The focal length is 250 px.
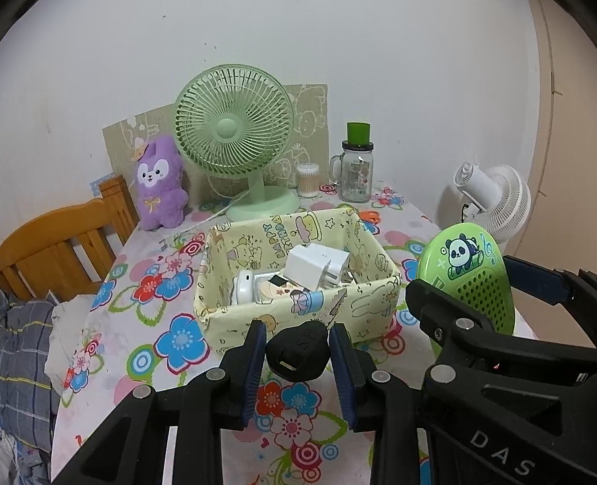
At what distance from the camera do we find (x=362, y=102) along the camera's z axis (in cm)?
57.9

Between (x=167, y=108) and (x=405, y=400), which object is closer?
(x=405, y=400)

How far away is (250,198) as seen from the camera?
0.557 m

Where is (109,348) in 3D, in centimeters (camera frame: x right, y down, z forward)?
(-27.6, 14.6, 25.6)

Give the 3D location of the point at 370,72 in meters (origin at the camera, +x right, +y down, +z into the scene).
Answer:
(0.192, -0.460, 0.532)

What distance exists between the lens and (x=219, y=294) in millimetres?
264

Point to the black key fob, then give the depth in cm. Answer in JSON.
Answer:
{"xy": [298, 352], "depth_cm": 10.8}

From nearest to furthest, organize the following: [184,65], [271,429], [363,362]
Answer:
[363,362] → [271,429] → [184,65]

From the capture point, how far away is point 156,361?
0.249 metres

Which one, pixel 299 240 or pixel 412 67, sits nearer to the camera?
pixel 299 240

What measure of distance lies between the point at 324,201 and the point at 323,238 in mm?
255

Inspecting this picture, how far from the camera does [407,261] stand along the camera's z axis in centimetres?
38.4

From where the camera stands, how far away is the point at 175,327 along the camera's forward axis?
0.963 feet

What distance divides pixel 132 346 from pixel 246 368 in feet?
0.980

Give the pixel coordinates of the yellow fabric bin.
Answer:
(293, 321)

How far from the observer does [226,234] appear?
319 millimetres

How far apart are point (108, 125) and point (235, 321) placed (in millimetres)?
630

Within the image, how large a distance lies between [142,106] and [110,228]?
0.366m

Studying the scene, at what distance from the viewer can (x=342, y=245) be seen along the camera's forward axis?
356mm
